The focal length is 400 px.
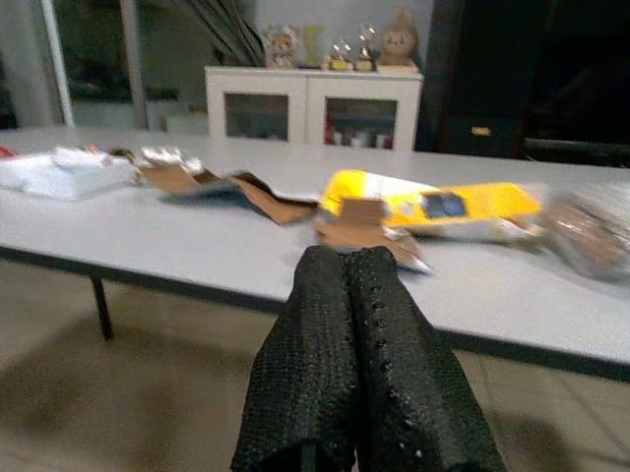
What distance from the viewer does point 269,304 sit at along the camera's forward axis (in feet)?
0.988

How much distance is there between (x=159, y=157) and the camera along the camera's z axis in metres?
0.591

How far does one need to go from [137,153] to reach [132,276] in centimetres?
52.5

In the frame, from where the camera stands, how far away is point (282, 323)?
7.0cm

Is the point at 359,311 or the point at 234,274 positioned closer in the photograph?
the point at 359,311

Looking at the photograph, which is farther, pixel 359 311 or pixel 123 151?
pixel 123 151

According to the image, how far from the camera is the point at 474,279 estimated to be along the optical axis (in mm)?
335

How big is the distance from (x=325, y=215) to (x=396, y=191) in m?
0.103

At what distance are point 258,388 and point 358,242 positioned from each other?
26.3 centimetres

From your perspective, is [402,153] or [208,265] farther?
[402,153]

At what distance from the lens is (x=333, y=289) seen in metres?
0.077

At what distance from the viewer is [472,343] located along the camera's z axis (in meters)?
0.267

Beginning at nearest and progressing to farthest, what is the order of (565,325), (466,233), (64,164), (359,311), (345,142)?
(359,311), (565,325), (466,233), (64,164), (345,142)

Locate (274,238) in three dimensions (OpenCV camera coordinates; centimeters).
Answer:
(-4.1, 0.9, 40.2)

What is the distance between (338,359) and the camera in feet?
0.200

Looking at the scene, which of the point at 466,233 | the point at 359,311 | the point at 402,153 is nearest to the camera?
the point at 359,311

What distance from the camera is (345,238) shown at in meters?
0.326

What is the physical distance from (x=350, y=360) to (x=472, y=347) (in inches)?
9.32

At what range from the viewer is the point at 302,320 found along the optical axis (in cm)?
6.7

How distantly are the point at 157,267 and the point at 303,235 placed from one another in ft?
0.480

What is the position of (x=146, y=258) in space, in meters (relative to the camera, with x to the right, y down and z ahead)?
(-0.148, 0.025, 0.349)

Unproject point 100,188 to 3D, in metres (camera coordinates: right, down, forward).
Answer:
(-0.286, -0.056, 0.533)

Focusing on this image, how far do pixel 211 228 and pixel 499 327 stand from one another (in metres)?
0.287
